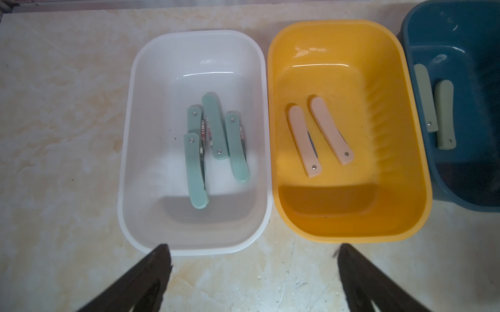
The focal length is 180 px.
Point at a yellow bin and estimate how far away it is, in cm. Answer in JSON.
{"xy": [367, 200], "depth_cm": 23.8}
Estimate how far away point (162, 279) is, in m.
0.089
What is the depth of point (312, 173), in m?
0.238
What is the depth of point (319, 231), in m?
0.186
